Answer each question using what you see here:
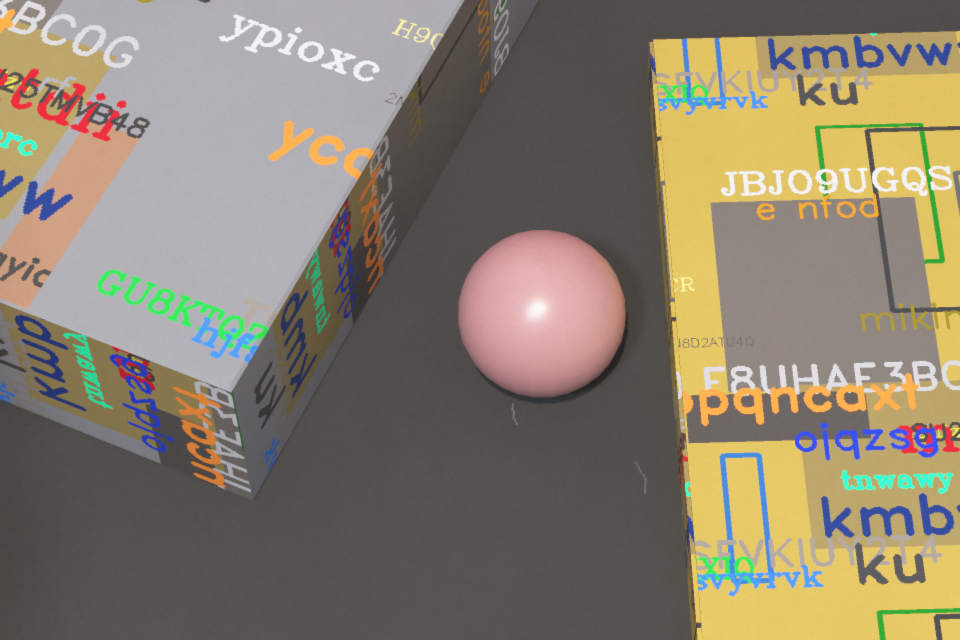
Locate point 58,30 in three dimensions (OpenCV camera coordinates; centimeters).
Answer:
(-10.2, -7.0, 56.8)

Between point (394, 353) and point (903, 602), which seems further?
point (394, 353)

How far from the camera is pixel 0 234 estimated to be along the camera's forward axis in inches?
21.07

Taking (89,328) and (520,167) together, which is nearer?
(89,328)

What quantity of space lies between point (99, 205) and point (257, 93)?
4.7 cm

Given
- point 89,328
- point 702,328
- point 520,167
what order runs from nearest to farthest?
point 89,328 → point 702,328 → point 520,167

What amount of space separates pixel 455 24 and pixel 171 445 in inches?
4.86

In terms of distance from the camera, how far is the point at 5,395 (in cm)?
56.6

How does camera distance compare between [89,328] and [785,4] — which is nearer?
[89,328]

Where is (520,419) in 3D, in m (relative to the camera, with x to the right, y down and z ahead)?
(0.010, 0.024, 0.565)

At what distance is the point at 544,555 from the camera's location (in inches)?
21.45

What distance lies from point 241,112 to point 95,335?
6.9cm

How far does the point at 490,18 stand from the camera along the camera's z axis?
23.58 inches

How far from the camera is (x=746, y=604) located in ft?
1.713

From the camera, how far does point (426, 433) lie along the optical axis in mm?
563

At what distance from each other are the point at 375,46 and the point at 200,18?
44mm

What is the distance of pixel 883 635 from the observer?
0.517 m

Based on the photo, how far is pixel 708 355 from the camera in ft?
1.830

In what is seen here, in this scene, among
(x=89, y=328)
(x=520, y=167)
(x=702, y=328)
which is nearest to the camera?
(x=89, y=328)

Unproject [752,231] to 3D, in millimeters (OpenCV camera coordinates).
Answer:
(67, -22, 577)

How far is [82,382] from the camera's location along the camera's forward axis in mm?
541

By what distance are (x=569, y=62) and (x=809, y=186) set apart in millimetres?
79

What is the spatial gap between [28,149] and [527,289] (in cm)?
12.1
